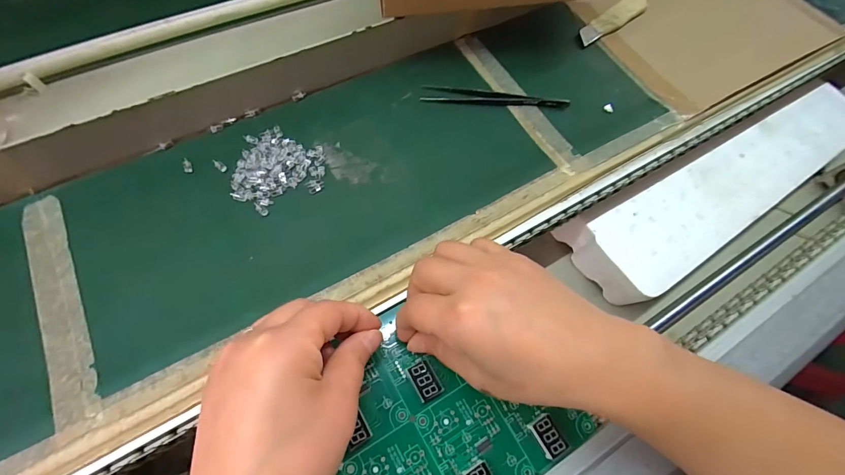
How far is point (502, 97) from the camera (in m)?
0.35
